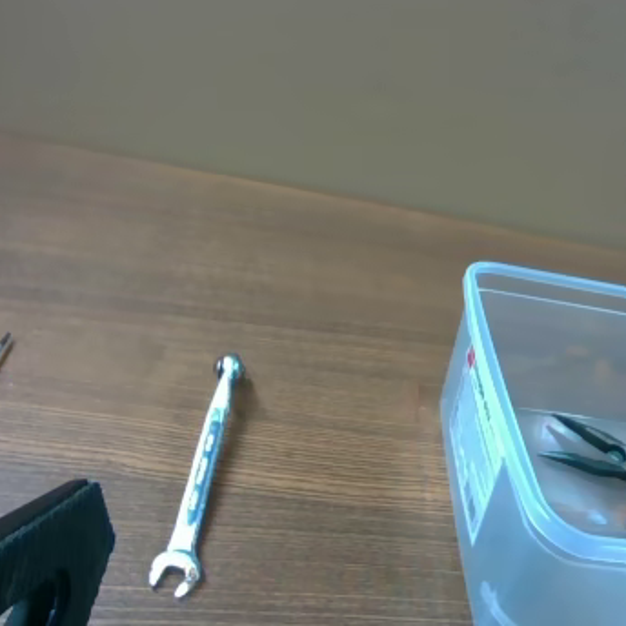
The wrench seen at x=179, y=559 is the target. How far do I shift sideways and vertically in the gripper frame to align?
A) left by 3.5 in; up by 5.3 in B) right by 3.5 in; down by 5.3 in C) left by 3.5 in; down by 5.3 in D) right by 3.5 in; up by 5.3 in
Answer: C
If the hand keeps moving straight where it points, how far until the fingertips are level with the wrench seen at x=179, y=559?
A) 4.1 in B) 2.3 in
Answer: A
